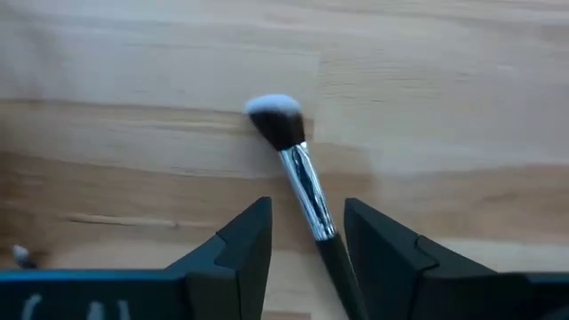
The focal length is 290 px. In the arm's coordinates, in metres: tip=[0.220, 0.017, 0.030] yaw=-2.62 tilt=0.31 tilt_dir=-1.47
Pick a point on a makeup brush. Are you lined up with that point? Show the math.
Makeup brush: pixel (273, 110)
Where the gripper would land: (302, 200)
Gap right in the image ≈ -0.013 m
Gap up in the image ≈ 0.041 m
Image right, in the arm's axes = (cos(yaw), sin(yaw)) = (cos(-2.62), sin(-2.62)) = (-0.867, -0.498)
Image up, in the arm's axes = (-sin(yaw), cos(yaw)) = (0.498, -0.867)
Move = gap right * image right + gap up * image up = -0.013 * (-0.867, -0.498) + 0.041 * (0.498, -0.867) = (0.032, -0.029) m
New position = tip + move = (0.220, 0.017) + (0.032, -0.029) = (0.252, -0.012) m
Length of the move = sqrt(0.032^2 + (-0.029)^2) = 0.043 m
Lined up (within 0.02 m)? 0.043 >= 0.02, so no
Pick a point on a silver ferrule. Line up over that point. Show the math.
Silver ferrule: pixel (295, 156)
Where the gripper would land: (302, 200)
Gap right in the image ≈ -0.003 m
Gap up in the image ≈ 0.020 m
Image right, in the arm's axes = (cos(yaw), sin(yaw)) = (cos(-2.62), sin(-2.62)) = (-0.867, -0.498)
Image up, in the arm's axes = (-sin(yaw), cos(yaw)) = (0.498, -0.867)
Move = gap right * image right + gap up * image up = -0.003 * (-0.867, -0.498) + 0.020 * (0.498, -0.867) = (0.013, -0.016) m
New position = tip + move = (0.220, 0.017) + (0.013, -0.016) = (0.233, 0.001) m
Length of the move = sqrt(0.013^2 + (-0.016)^2) = 0.021 m
Lined up before the move (within 0.02 m)? 0.021 >= 0.02, so no
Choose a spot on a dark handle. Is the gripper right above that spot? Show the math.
Dark handle: pixel (331, 247)
Where the gripper would land: (302, 200)
Gap right in the image ≈ 0.013 m
Gap up in the image ≈ -0.023 m
Image right, in the arm's axes = (cos(yaw), sin(yaw)) = (cos(-2.62), sin(-2.62)) = (-0.867, -0.498)
Image up, in the arm's axes = (-sin(yaw), cos(yaw)) = (0.498, -0.867)
Move = gap right * image right + gap up * image up = 0.013 * (-0.867, -0.498) + (-0.023) * (0.498, -0.867) = (-0.023, 0.013) m
New position = tip + move = (0.220, 0.017) + (-0.023, 0.013) = (0.197, 0.030) m
Length of the move = sqrt((-0.023)^2 + 0.013^2) = 0.026 m
Lined up (within 0.02 m)? 0.026 >= 0.02, so no
